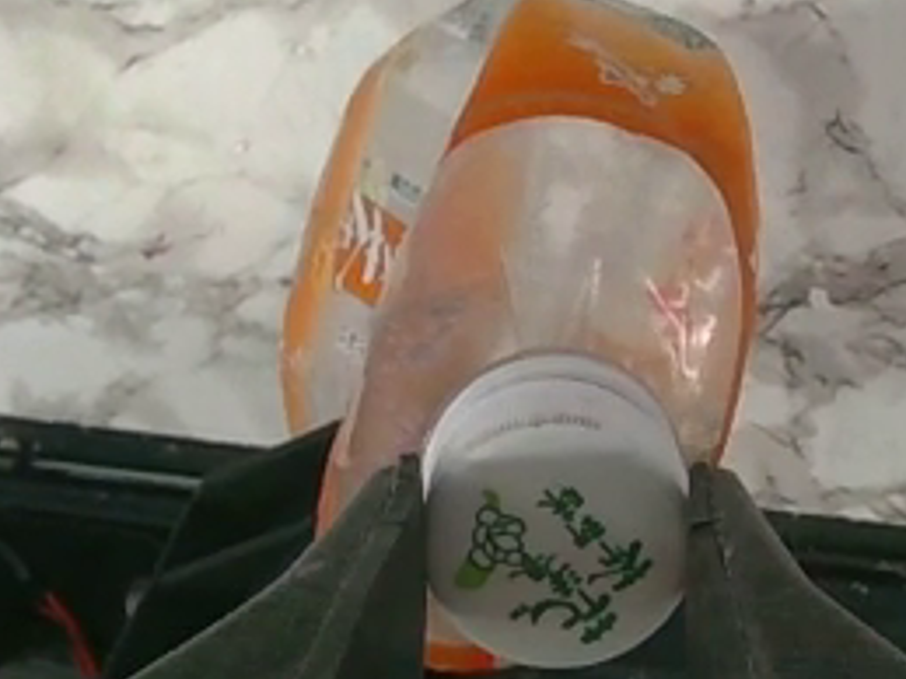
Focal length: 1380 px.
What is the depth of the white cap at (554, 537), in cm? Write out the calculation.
Actual size ≈ 3.4 cm
Endpoints: (554, 355), (554, 666)
Apparent size = 666 - 355 = 311 px
Distance = focal length · actual size / apparent size = 1380 · 3.4 / 311 = 15.1 cm
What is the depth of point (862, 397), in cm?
42.2
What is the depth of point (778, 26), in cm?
39.4
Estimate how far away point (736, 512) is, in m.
0.13
